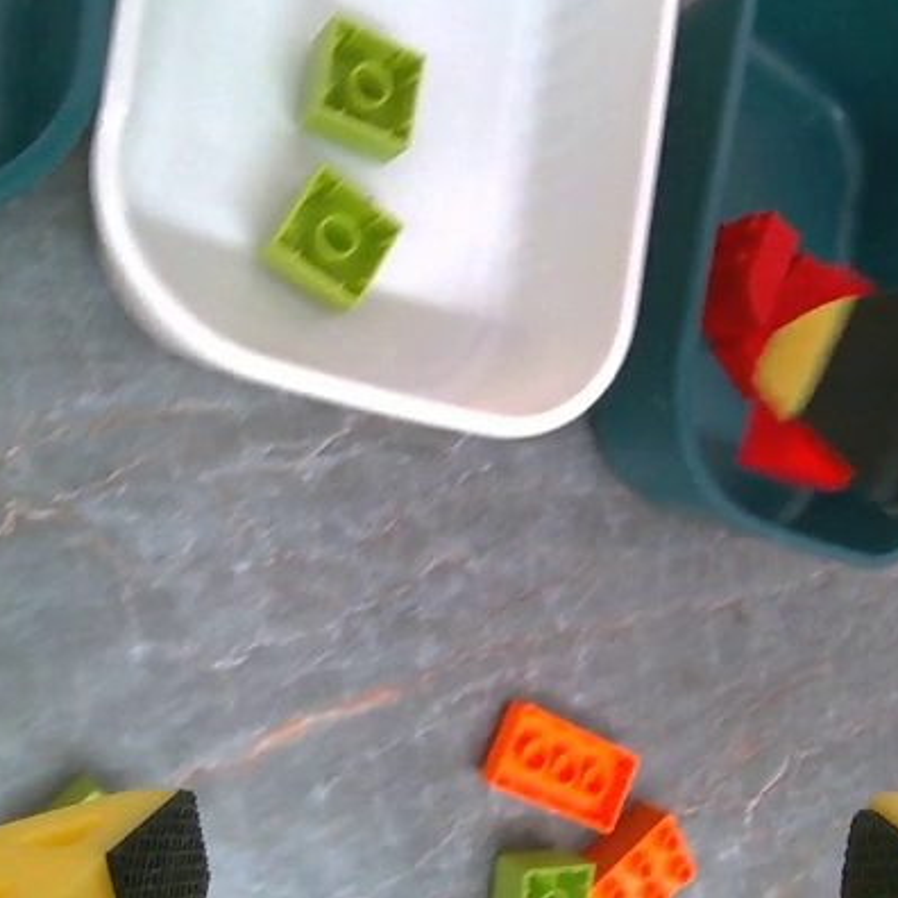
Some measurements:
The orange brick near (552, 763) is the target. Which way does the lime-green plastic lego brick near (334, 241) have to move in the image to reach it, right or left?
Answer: right
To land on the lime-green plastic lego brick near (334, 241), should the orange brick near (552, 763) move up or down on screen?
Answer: up
